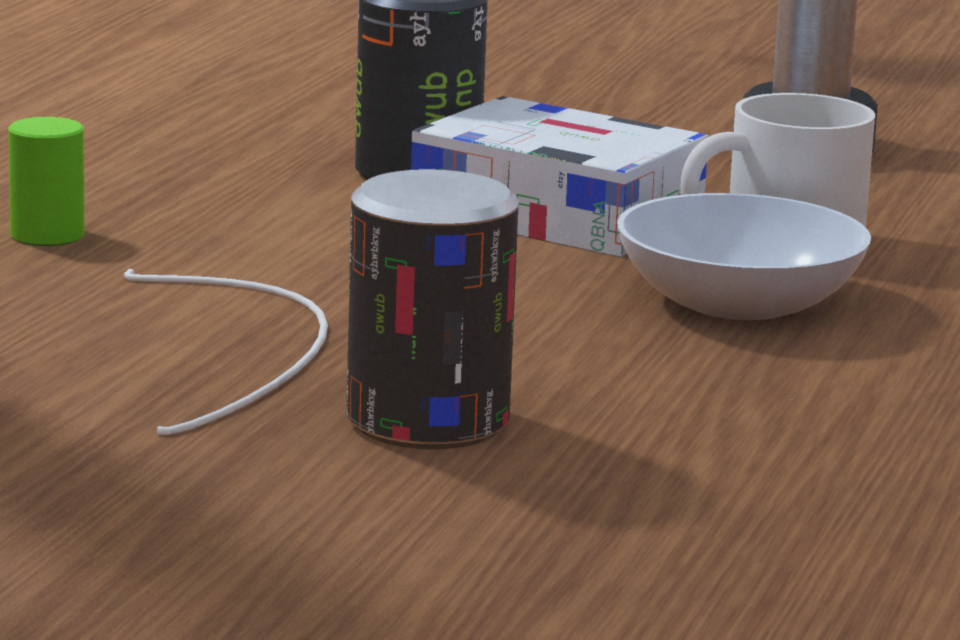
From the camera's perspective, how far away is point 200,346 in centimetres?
141.4

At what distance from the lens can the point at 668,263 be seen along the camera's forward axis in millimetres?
1451

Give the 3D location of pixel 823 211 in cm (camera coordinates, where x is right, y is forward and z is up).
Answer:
(18.0, 153.5, 5.7)

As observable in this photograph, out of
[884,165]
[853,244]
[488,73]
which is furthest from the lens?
[488,73]

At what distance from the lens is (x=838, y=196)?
5.124 feet

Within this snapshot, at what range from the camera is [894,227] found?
1.65 metres

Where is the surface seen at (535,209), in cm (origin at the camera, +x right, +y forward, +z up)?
(3.0, 159.3, 6.0)

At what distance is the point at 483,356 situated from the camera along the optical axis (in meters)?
1.29

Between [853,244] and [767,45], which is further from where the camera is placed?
[767,45]

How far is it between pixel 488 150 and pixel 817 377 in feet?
0.91

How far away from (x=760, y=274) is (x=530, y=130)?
0.24m

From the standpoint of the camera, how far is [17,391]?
134.6 centimetres

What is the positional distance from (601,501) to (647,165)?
0.37m

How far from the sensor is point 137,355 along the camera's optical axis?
55.06 inches

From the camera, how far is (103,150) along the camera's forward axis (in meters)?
1.74

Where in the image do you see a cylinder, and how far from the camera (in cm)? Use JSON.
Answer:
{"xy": [46, 181], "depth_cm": 154.3}

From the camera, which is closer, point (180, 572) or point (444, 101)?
point (180, 572)

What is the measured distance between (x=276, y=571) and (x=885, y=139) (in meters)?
0.77
